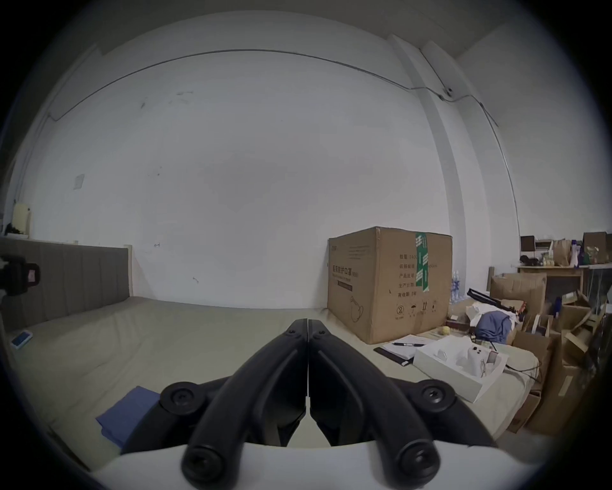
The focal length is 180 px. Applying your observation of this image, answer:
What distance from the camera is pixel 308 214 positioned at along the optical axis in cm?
127.0

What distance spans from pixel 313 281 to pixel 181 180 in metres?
1.234

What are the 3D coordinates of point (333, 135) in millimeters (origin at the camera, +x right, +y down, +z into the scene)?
(236, -932, 1343)

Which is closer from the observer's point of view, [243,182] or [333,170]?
[243,182]

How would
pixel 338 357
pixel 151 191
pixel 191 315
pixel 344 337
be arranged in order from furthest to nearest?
pixel 151 191
pixel 191 315
pixel 344 337
pixel 338 357

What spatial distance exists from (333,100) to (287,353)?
1950 mm

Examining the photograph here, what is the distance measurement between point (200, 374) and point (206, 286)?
0.819 m

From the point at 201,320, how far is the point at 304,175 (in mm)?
1156

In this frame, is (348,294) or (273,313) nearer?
(348,294)

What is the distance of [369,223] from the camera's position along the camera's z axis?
4.479ft

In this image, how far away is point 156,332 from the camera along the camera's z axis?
1.766 feet

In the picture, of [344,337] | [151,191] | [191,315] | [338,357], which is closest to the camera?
[338,357]

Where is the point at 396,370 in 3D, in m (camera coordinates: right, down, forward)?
(0.293, 0.403, 0.445)

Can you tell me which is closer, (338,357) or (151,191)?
(338,357)

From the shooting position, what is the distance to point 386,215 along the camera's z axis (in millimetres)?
1401

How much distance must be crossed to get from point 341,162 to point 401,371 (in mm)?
1400

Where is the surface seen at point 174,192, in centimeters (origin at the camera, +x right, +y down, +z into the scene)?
(-96.4, -38.6, 107.5)

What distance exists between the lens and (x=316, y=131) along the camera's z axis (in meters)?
1.314

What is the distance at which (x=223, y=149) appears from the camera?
1162 millimetres

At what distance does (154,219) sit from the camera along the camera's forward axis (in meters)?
1.033

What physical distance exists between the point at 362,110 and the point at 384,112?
0.293 meters

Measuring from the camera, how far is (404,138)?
4.942ft

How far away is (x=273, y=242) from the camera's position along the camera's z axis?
1.213 meters
